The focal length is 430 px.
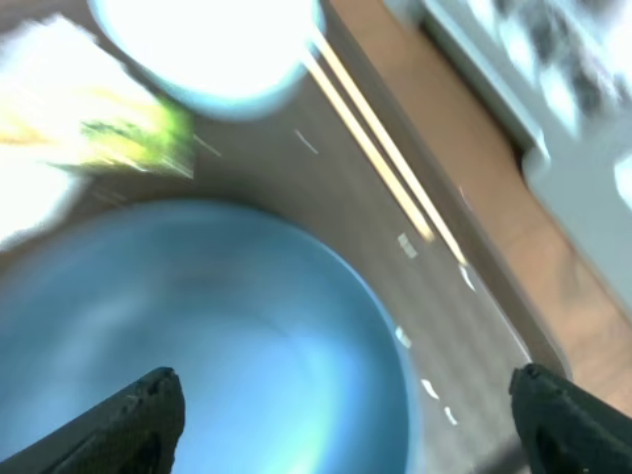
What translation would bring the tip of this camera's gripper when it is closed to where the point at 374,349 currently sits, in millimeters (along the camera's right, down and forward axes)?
(27, 28, 138)

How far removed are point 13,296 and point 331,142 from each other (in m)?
0.194

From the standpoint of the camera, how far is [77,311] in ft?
0.737

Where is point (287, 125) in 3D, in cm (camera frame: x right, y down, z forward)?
(-1.8, -7.5, 28.9)

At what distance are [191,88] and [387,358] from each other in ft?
0.621

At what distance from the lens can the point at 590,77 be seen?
0.230 metres

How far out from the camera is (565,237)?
0.960 ft

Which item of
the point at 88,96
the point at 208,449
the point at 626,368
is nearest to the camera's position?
the point at 208,449

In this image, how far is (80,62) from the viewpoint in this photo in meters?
0.276

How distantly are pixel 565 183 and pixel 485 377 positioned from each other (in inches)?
5.44

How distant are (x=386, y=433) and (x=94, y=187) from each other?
0.218 meters

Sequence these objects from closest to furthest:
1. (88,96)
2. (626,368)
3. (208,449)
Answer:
(208,449) < (88,96) < (626,368)

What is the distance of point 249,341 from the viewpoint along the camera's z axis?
0.243 meters

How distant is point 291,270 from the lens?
0.247 m

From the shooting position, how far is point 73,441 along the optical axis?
6.5cm

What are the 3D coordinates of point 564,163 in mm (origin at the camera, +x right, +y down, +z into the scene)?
(162, -48, 267)

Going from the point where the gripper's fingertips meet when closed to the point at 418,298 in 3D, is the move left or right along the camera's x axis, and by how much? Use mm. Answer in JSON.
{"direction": "right", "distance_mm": 59}

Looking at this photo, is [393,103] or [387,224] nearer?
[387,224]

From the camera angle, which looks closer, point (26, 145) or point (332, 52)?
point (26, 145)

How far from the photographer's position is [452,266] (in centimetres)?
27.2

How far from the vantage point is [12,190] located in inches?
9.28

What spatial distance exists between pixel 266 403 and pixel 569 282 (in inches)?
8.48

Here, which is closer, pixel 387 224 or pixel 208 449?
pixel 208 449

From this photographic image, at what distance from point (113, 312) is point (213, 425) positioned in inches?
3.16

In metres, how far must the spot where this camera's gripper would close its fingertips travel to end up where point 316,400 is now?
0.154

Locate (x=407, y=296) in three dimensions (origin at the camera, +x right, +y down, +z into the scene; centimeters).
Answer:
(5.7, 3.7, 26.3)

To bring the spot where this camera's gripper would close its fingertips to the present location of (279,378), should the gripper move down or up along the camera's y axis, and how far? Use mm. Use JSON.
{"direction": "down", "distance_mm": 45}
